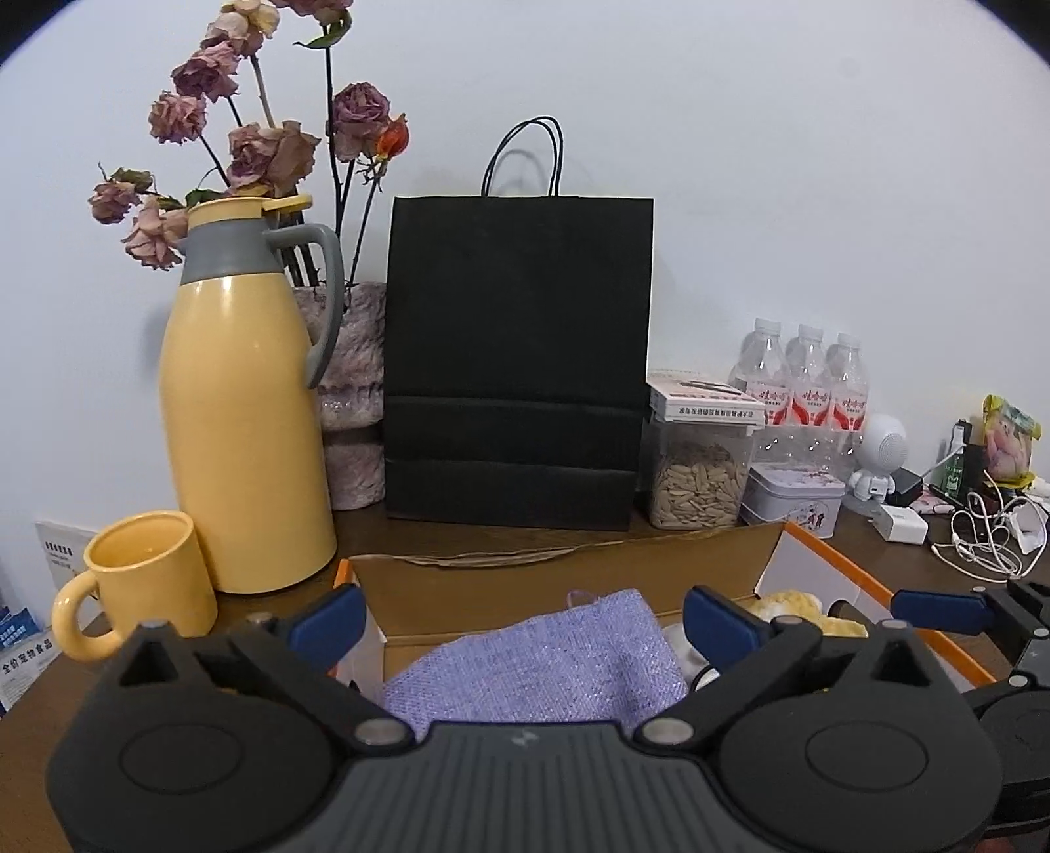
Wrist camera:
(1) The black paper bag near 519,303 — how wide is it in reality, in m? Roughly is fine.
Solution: 0.25 m
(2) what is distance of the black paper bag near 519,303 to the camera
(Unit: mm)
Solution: 430 mm
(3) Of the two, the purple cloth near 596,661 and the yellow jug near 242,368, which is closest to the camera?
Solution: The purple cloth
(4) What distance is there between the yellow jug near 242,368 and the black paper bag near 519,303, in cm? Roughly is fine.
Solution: 25 cm
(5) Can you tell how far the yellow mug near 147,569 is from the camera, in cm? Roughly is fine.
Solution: 24 cm
